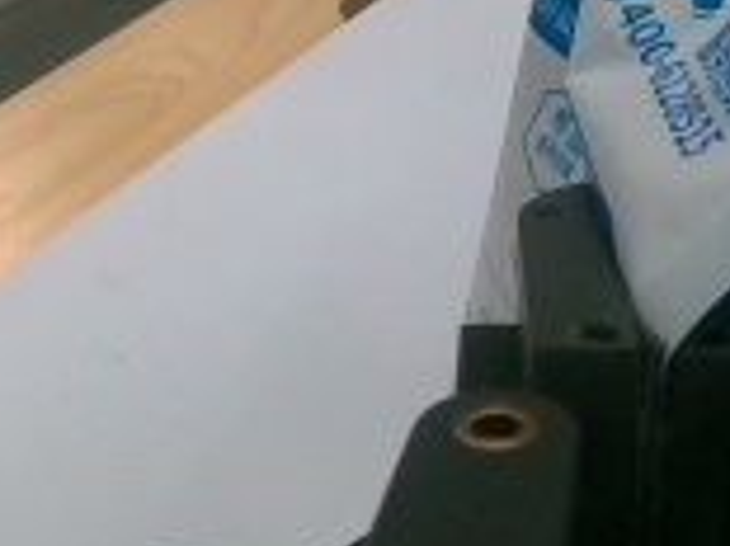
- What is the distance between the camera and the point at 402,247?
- about 31.8 cm
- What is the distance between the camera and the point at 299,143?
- about 35.9 cm
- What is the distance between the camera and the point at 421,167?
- about 34.3 cm
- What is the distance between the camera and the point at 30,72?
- about 157.1 cm
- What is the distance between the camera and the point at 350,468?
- about 26.5 cm
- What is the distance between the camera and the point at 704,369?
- about 8.4 cm
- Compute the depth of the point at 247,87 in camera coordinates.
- about 41.8 cm
